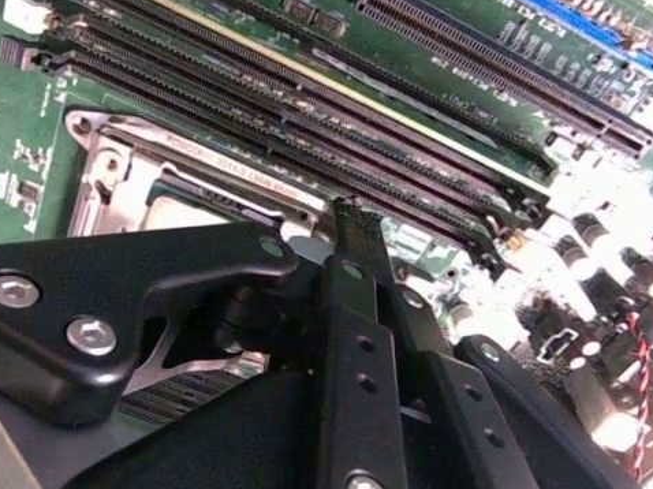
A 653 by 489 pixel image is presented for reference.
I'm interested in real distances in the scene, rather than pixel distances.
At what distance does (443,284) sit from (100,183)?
117mm

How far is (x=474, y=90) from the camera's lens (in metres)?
0.155

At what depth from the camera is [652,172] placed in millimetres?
167

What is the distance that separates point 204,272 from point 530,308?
0.441ft

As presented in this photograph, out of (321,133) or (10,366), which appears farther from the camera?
(321,133)

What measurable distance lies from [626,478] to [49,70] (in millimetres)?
157

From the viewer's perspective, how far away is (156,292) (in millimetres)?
87

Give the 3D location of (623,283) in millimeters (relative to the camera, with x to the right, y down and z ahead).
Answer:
(100, 13, 184)

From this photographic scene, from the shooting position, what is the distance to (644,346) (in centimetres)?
16.5

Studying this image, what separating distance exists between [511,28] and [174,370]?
0.122 meters

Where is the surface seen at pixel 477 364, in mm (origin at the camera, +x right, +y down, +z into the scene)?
(32, 25, 114)

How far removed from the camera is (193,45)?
14.5 cm

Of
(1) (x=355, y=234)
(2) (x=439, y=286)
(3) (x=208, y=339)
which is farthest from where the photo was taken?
(2) (x=439, y=286)

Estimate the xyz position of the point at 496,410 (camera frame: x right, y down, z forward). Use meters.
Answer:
(0.028, 0.028, 0.090)

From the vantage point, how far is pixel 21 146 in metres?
0.163

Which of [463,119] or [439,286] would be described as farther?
[439,286]

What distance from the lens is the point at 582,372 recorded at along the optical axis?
0.200 m

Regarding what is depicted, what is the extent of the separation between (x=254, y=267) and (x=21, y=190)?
10.9 cm

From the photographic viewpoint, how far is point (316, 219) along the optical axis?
171 millimetres

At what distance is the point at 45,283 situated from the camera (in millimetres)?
75

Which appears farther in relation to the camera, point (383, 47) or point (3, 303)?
point (383, 47)

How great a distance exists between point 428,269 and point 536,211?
40 millimetres

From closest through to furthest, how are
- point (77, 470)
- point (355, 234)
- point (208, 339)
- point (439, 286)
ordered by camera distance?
point (77, 470) < point (208, 339) < point (355, 234) < point (439, 286)
